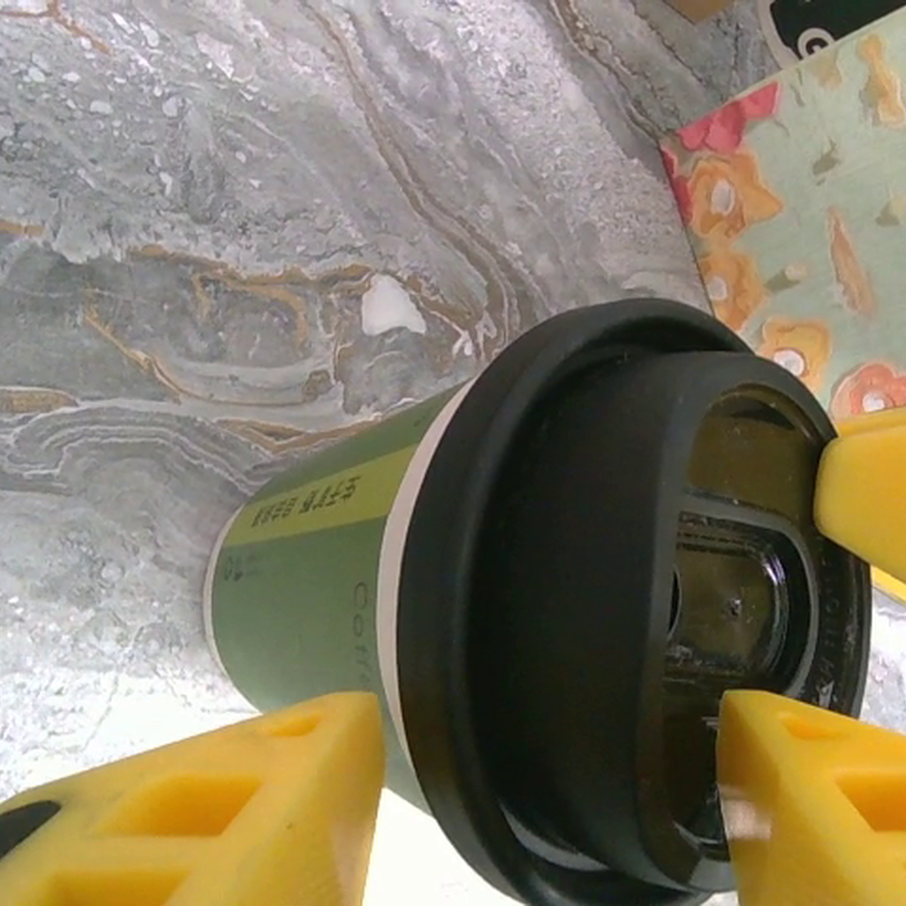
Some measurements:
The olive-green cup at (312, 604) stays where it is. Does the black lid at (567, 604) need to be moved left or right to reach it?
Options: right | left
left

In the photo, which way is toward the black lid at (567, 604) for the gripper, vertically speaking?
Options: up | down
up

If the gripper moves 5cm straight forward, do its fingertips overshoot the position level with the olive-green cup at (312, 604)?
Options: No | Yes
Yes

